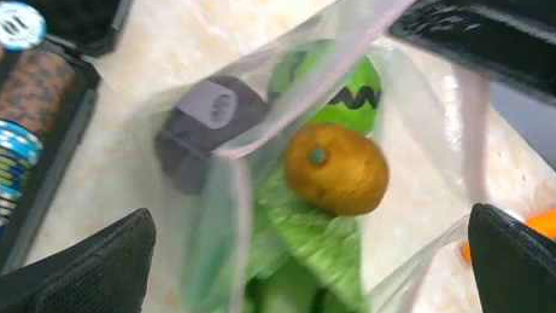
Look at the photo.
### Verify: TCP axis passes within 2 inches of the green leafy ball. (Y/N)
N

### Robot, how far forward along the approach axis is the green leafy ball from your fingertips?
4.4 inches

